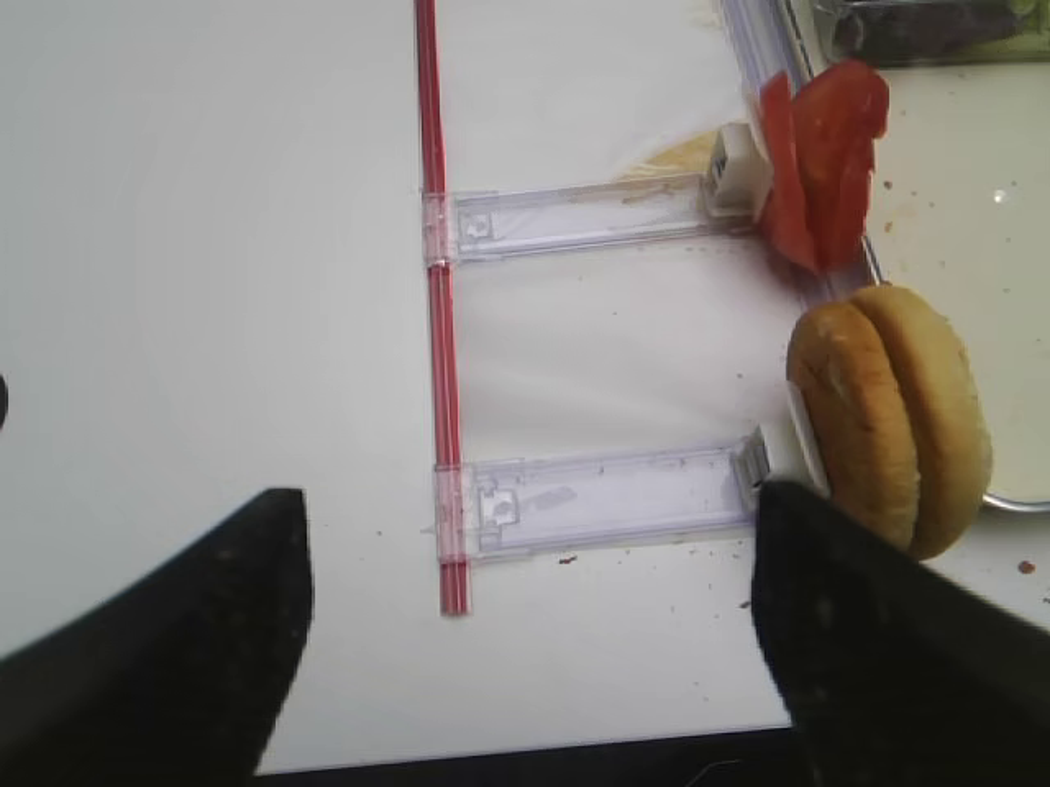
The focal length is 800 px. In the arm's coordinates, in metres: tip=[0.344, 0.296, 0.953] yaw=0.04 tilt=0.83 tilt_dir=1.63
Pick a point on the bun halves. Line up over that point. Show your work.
Bun halves: at (894, 418)
Spot straight below the gripper: (538, 663)
Gap right in the image: about 0.104 m
Gap up in the image: about 0.057 m
Image right, in the arm's axes = (cos(yaw), sin(yaw)) = (cos(0.04), sin(0.04)) = (0.999, 0.040)
Image up, in the arm's axes = (-sin(yaw), cos(yaw)) = (-0.040, 0.999)
Move = gap right * image right + gap up * image up = 0.104 * (0.999, 0.040) + 0.057 * (-0.040, 0.999) = (0.102, 0.061) m
New position = tip + move = (0.344, 0.296) + (0.102, 0.061) = (0.446, 0.357) m
Distance to move = sqrt(0.102^2 + 0.061^2) = 0.119 m
Lined up already (within 0.02 m)? 0.119 >= 0.02, so no
